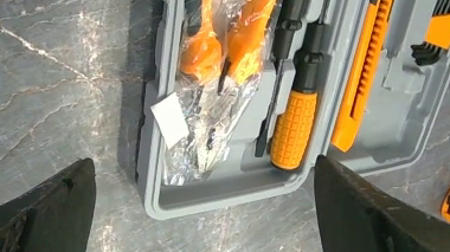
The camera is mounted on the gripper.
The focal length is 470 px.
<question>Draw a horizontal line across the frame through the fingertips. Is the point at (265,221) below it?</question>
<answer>yes</answer>
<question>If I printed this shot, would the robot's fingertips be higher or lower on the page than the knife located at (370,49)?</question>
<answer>lower</answer>
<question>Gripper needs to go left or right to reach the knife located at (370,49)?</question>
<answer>right</answer>
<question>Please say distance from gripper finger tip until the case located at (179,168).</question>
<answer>around 10.7 cm</answer>
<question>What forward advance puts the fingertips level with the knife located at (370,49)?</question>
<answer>around 14.3 cm</answer>
